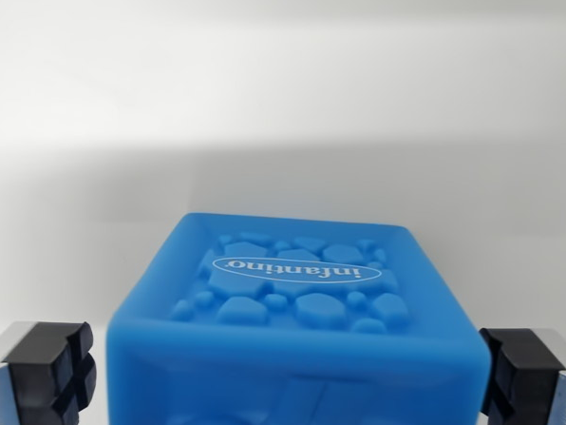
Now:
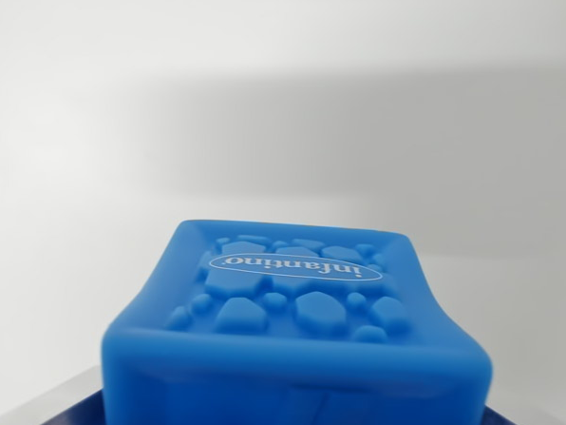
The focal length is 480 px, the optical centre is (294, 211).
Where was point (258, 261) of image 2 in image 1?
moved
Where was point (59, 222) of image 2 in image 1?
out of view
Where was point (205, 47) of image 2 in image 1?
[132, 9]
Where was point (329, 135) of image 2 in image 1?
[349, 163]
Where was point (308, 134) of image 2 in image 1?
[314, 161]
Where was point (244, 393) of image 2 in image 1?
moved
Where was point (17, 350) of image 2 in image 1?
out of view
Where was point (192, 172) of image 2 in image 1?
[119, 224]
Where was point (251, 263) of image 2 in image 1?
moved
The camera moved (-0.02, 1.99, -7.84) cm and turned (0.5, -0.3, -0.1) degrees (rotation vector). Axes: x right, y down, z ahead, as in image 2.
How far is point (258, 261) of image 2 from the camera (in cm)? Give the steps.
In image 1: it moved, so can't triangulate
Depth ~ 9.2 cm
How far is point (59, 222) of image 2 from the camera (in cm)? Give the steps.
In image 1: out of view, so can't triangulate
Depth ~ 20.0 cm
